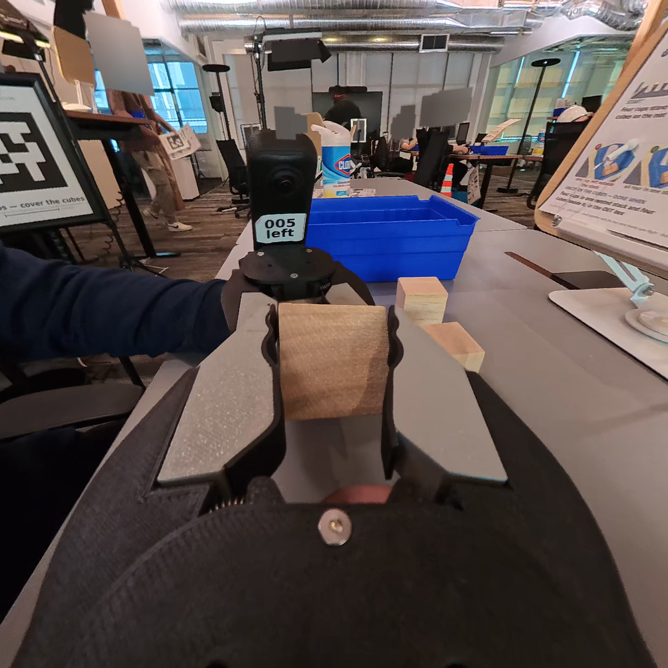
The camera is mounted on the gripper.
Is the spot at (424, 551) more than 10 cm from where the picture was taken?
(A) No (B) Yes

(A) No

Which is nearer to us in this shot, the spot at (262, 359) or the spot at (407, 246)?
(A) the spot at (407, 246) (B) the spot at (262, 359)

(B) the spot at (262, 359)

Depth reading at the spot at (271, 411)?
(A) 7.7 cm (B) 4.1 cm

(A) 7.7 cm

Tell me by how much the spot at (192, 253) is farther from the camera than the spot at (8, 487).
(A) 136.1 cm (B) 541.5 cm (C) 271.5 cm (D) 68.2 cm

(C) 271.5 cm

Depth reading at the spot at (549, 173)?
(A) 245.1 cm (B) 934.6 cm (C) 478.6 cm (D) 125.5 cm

(A) 245.1 cm

